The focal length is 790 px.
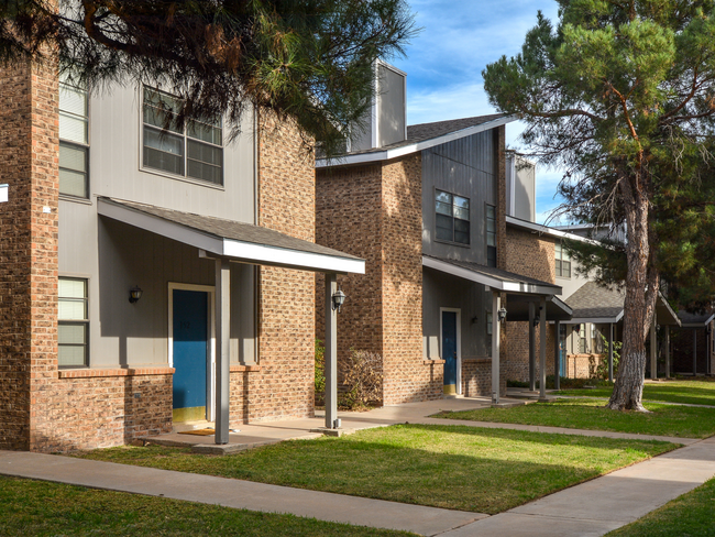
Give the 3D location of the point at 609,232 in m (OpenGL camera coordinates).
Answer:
(7.02, 0.99, -21.97)

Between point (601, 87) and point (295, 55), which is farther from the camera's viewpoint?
point (601, 87)

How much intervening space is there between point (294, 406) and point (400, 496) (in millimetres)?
6911

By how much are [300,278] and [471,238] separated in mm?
8064

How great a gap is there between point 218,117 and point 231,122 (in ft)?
0.44

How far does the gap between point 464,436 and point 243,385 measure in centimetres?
382

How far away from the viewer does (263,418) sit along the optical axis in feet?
45.5

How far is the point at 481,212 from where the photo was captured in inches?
884

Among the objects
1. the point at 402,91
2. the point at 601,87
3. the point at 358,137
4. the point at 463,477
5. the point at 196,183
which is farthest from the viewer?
the point at 402,91

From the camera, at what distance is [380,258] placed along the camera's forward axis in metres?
18.0

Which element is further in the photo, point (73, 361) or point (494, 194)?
point (494, 194)

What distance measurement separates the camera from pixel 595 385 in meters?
28.0

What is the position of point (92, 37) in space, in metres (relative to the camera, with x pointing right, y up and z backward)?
(-2.20, 1.92, -6.58)

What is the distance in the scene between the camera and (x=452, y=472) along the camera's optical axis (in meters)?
9.34

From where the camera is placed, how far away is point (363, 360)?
57.5 ft

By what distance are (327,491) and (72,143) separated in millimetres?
6068

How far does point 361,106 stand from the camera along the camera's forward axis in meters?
6.71

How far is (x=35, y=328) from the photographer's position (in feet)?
33.0

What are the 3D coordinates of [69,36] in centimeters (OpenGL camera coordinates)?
(-247, 199, -678)

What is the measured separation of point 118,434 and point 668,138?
13112mm

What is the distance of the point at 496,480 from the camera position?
8906mm

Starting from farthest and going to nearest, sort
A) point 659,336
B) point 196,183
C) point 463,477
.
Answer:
point 659,336, point 196,183, point 463,477

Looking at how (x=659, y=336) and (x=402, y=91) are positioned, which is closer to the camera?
(x=402, y=91)
